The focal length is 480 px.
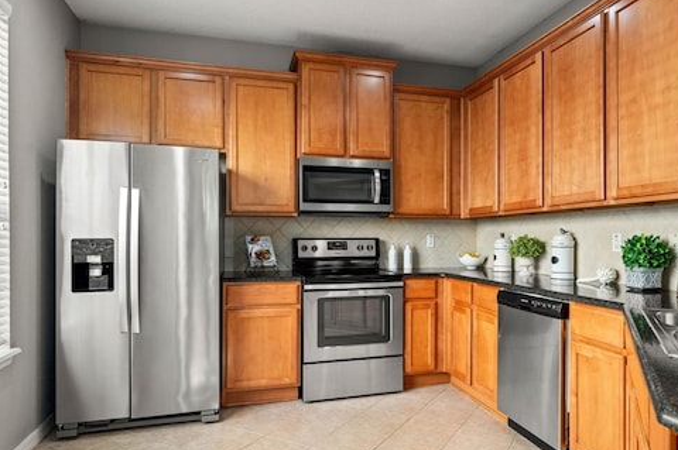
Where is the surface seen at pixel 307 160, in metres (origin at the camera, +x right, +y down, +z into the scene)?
(-0.23, -0.49, 3.65)

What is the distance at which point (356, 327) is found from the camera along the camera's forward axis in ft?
11.3

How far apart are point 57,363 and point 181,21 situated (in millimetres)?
2416

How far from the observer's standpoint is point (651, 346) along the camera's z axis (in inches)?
44.7

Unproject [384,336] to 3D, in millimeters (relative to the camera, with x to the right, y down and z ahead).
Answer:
(345, 826, 3494)

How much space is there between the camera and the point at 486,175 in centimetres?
358

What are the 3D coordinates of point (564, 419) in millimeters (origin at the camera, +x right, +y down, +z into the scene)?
(1126, 975, 2272)

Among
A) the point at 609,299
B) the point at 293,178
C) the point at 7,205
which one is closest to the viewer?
the point at 609,299

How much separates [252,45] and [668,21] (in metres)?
2.91

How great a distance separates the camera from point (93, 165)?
2941 millimetres

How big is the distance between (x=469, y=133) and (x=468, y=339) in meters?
1.68

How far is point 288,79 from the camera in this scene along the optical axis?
3707 mm

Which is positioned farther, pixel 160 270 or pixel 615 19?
pixel 160 270

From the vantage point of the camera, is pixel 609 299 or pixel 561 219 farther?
pixel 561 219

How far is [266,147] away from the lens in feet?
12.0

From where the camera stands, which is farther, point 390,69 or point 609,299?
point 390,69

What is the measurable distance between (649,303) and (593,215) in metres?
1.09

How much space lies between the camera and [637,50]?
2159mm

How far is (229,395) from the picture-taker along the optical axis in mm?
3323

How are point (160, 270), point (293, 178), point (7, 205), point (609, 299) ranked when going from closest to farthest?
point (609, 299) < point (7, 205) < point (160, 270) < point (293, 178)

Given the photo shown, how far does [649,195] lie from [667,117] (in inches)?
13.8

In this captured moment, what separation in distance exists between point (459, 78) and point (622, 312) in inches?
118

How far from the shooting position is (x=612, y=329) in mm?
1983
